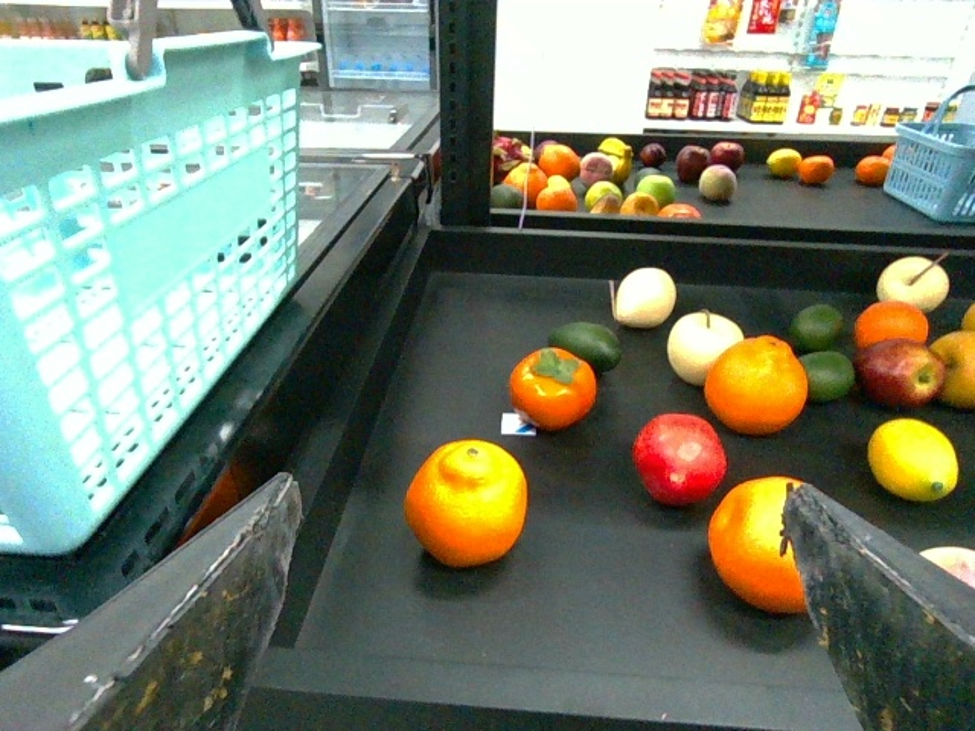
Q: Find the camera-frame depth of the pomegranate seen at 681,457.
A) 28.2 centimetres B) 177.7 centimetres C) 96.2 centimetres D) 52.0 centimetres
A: D
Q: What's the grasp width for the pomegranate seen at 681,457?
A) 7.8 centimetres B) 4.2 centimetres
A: A
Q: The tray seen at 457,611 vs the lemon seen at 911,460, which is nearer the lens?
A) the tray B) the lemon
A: A
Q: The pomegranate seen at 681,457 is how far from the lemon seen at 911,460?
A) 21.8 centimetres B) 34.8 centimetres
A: A
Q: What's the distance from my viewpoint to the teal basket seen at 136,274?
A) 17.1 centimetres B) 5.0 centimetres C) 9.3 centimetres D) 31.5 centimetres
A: D
